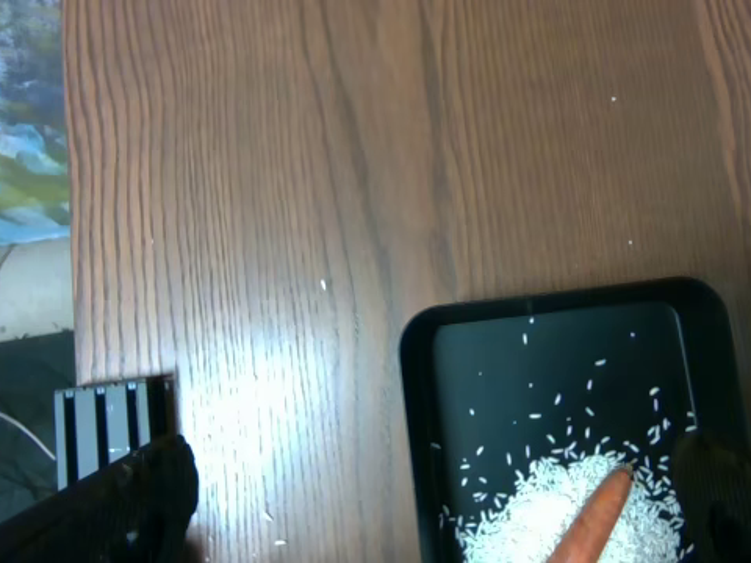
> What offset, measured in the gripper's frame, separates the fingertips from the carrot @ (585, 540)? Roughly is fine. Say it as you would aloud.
right: eighty-nine millimetres, down: one hundred eighty-eight millimetres and forward: one hundred twenty-four millimetres
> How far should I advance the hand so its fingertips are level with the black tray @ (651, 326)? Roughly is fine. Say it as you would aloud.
two hundred six millimetres
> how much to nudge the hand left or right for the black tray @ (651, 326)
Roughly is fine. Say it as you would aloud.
right: one hundred forty millimetres
